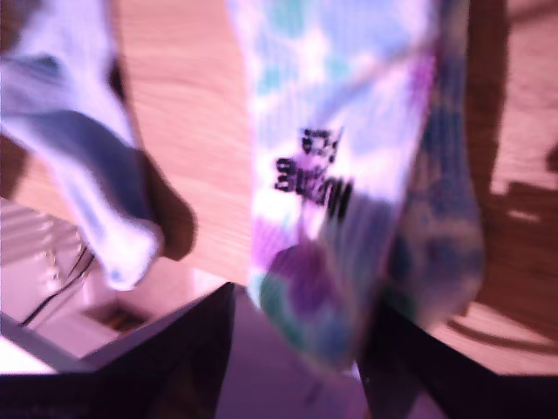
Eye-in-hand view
From where the camera stands, is pixel (x=208, y=47) or pixel (x=200, y=319) closer?
(A) pixel (x=208, y=47)
(B) pixel (x=200, y=319)

B

closer one? pixel (x=302, y=54) / pixel (x=50, y=113)
(A) pixel (x=302, y=54)
(B) pixel (x=50, y=113)

A

Relative to the camera, is pixel (x=187, y=92) nearer than pixel (x=146, y=294)?
(A) No
(B) Yes

B

